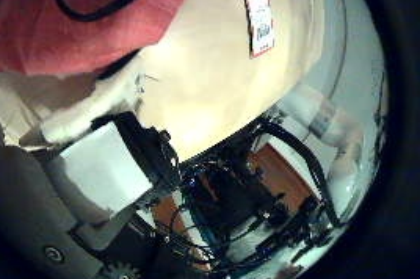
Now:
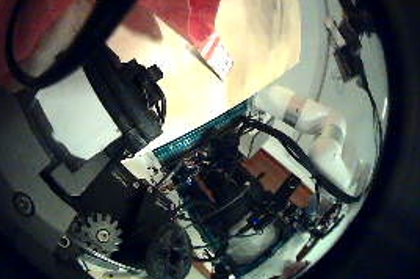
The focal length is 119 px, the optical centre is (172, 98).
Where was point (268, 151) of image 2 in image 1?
[275, 146]
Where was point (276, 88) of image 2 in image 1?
[304, 89]
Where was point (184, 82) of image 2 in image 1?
[198, 89]
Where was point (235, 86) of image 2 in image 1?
[269, 90]
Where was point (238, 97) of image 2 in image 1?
[268, 104]
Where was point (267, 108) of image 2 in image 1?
[291, 113]
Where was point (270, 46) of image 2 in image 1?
[305, 36]
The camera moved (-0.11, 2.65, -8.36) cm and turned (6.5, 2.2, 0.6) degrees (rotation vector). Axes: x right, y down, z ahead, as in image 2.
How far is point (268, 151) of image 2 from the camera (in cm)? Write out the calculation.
Same point in image 1: (275, 146)
Lens distortion: too large to triangulate
Depth by eye: about 114.0 cm
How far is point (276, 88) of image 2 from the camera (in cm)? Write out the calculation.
Same point in image 1: (304, 89)
Lens distortion: too large to triangulate
Depth by eye: about 28.4 cm
